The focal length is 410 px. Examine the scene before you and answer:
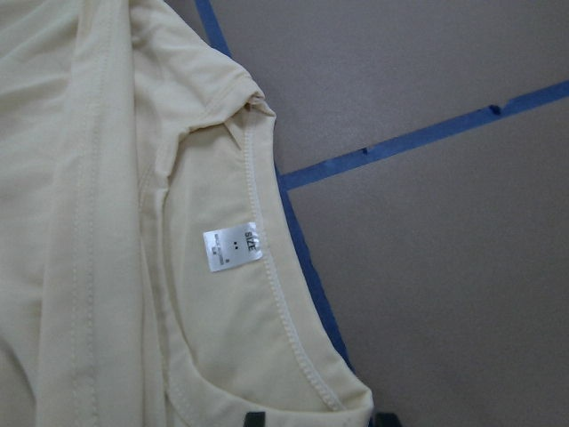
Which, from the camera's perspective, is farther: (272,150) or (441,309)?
(272,150)

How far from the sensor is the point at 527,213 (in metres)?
0.196

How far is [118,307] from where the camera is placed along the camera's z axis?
0.181 meters

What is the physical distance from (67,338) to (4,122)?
0.478 ft

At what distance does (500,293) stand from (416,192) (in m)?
0.060

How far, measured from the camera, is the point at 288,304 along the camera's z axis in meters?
0.182

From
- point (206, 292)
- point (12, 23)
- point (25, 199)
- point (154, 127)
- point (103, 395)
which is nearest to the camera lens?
point (103, 395)

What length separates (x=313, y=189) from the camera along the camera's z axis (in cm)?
21.2

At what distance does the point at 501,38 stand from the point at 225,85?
169 millimetres

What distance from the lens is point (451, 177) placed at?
208 millimetres

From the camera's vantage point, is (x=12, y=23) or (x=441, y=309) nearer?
(x=441, y=309)

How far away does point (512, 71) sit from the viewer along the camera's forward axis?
236 mm

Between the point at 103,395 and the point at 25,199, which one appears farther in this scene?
the point at 25,199

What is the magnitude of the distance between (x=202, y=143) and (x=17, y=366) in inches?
5.44

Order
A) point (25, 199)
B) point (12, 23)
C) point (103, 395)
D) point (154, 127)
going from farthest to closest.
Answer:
1. point (12, 23)
2. point (154, 127)
3. point (25, 199)
4. point (103, 395)

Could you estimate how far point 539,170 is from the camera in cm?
20.7

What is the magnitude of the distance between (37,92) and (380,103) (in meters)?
0.205

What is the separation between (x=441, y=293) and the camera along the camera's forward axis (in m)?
0.181

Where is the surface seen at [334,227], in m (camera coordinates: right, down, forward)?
(0.024, 0.007, 0.202)

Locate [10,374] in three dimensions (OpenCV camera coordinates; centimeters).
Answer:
(-12.0, 7.0, 17.7)

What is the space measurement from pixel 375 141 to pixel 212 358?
0.137 m

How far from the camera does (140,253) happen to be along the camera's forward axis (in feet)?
0.650

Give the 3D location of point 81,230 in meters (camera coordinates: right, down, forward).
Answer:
(-0.098, 0.009, 0.198)
